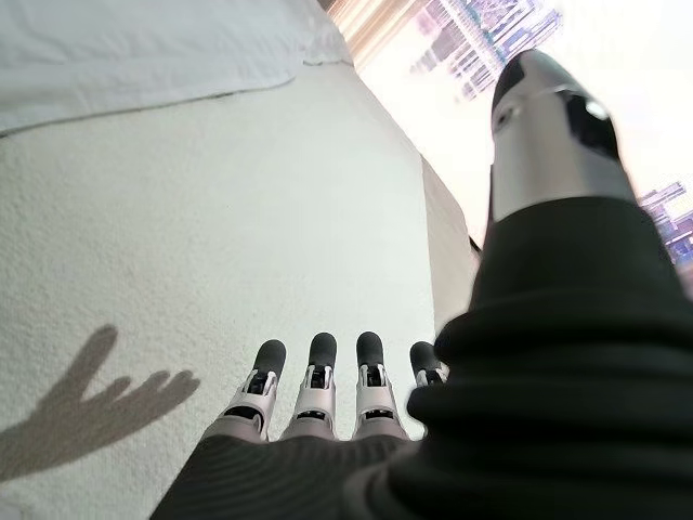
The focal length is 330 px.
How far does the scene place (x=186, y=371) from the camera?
0.30m

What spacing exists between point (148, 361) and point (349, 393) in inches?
7.96

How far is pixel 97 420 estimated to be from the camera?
27.3 centimetres

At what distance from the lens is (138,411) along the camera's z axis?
0.936 feet

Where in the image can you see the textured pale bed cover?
[216, 260]

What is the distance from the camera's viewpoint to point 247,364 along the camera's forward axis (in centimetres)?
32.2

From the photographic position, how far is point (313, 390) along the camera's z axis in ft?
0.41

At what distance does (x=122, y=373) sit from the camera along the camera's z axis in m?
0.28

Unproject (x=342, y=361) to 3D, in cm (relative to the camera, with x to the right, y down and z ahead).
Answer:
(-0.2, 11.0, 38.2)

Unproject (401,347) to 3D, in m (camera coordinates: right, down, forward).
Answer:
(0.079, 0.114, 0.463)

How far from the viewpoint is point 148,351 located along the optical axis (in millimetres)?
289

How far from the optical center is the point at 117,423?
0.913ft
